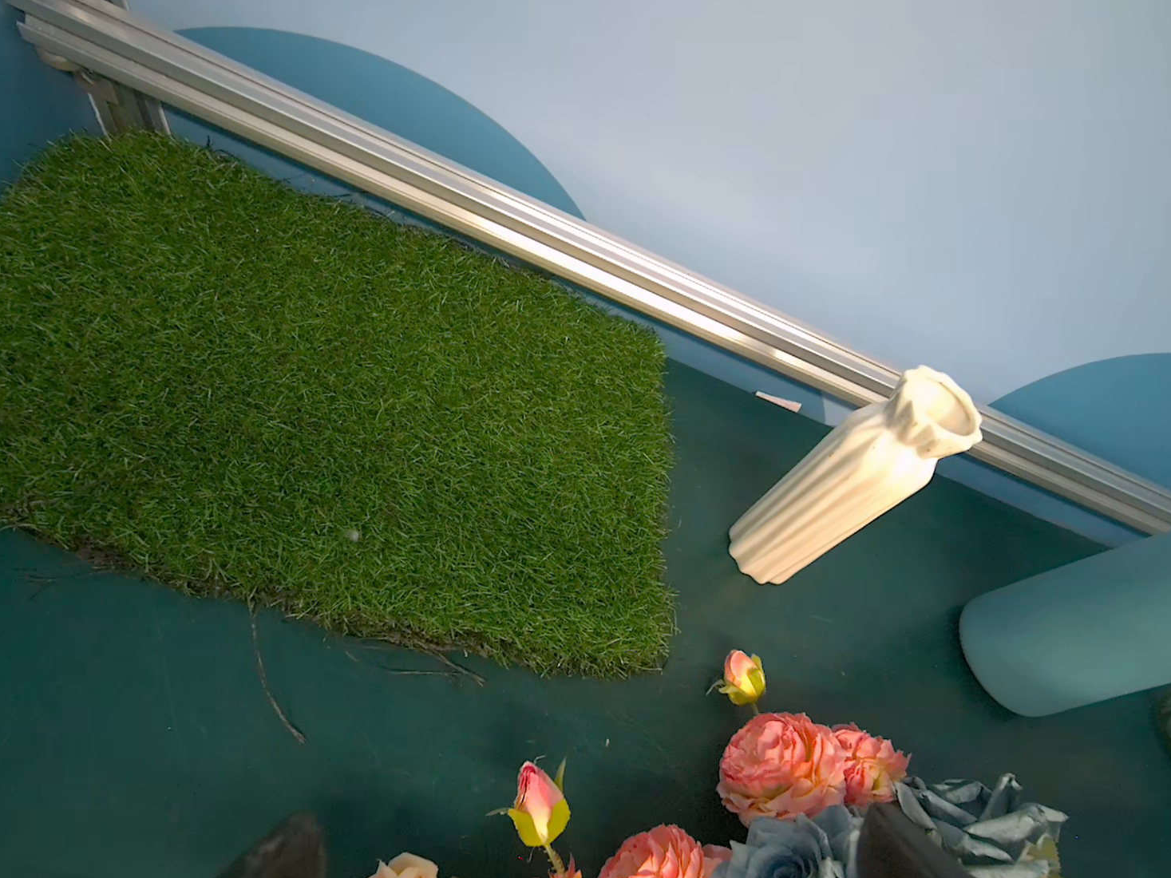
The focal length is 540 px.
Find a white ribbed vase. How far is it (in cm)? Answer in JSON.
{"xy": [867, 468], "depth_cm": 29.8}
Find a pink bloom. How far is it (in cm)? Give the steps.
Location: (782, 758)
Opposite edges: (719, 773), (848, 756)
Span in pixels = sqrt((848 - 719)**2 + (773 - 756)**2) = 130 px
Real span ~ 7.1 cm
Distance = focal length * real span / span in pixels = 540 * 7.1 / 130 = 29.5 cm
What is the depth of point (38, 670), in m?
0.263
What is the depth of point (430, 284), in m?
0.425
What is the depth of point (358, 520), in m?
0.330
